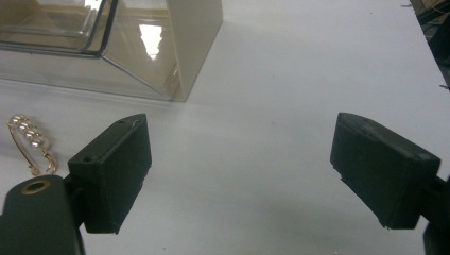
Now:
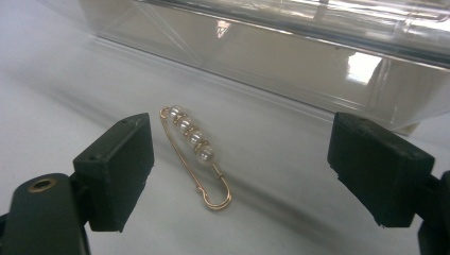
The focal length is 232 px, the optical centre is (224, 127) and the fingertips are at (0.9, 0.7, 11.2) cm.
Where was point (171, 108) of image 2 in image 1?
[14, 117]
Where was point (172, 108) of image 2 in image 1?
[14, 116]
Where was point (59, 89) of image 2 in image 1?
out of view
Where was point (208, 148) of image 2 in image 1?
[39, 138]
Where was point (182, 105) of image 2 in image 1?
[26, 113]
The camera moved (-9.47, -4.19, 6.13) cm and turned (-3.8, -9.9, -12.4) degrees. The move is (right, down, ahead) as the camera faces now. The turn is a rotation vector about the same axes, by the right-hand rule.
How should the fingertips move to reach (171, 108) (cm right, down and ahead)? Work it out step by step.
In image 1: (14, 117)
Lens distortion: small
Without the rotation = (14, 117) rotated by (3.8, 9.9, 12.4) degrees = (83, 68)
Shift in x = 83 - 171 = -88 px
Pixels from centre = 83 - 224 = -141 px
Depth = (focal length · move right - pixels from centre · move ahead) / shift = (232 · (-9.47) - (-141) · 6.13) / (-88) = (-2197.04 - (-864.33)) / (-88) = -1332.71 / (-88) = 15.1 cm
Right of the camera = (x - centre x) · depth / focal length = (171 - 224) · 15.1 / 232 = -3.4 cm
Down from the camera = (y - centre y) · depth / focal length = (108 - 127) · 15.1 / 232 = -1.2 cm
Offset = (right, down, depth) - fingertips = (-3.4, -1.2, 15.1) - (0.9, 0.7, 11.2) = (-4.3, -1.9, 3.9) cm
Between the fingers? no
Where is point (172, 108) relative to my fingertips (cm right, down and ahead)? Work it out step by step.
In image 1: (14, 116)
Lens distortion: small
Without the rotation = (14, 116) rotated by (3.8, 9.9, 12.4) degrees = (83, 67)
Shift in x = 83 - 172 = -89 px
Pixels from centre = 83 - 224 = -141 px
Depth = (focal length · move right - pixels from centre · move ahead) / shift = (232 · (-9.47) - (-141) · 6.13) / (-89) = (-2197.04 - (-864.33)) / (-89) = -1332.71 / (-89) = 15.0 cm
Right of the camera = (x - centre x) · depth / focal length = (172 - 224) · 15.0 / 232 = -3.4 cm
Down from the camera = (y - centre y) · depth / focal length = (108 - 127) · 15.0 / 232 = -1.2 cm
Offset = (right, down, depth) - fingertips = (-3.4, -1.2, 15.0) - (0.9, 0.7, 11.2) = (-4.3, -1.9, 3.8) cm
Between the fingers? no
